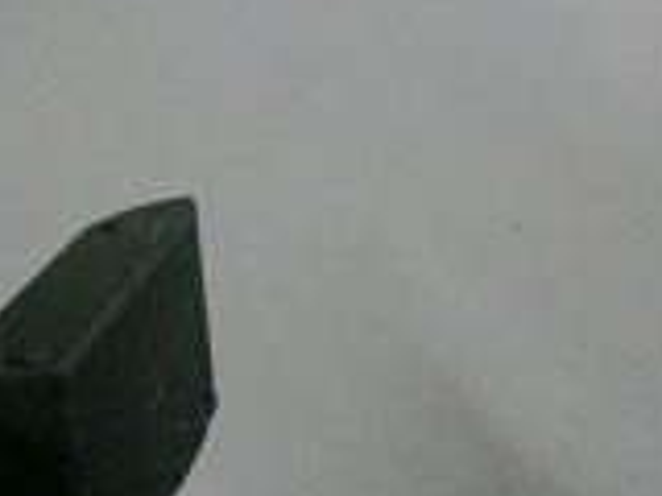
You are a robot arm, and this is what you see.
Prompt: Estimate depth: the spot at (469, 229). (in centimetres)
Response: Estimated at 17.6 centimetres.

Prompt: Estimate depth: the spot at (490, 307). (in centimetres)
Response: Estimated at 16.5 centimetres.

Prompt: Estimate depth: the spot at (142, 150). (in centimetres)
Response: Estimated at 19.3 centimetres.

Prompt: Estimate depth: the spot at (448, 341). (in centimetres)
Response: Estimated at 16.3 centimetres.

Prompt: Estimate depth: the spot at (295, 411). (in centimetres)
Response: Estimated at 15.8 centimetres.

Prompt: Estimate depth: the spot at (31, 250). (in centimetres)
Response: Estimated at 18.1 centimetres.

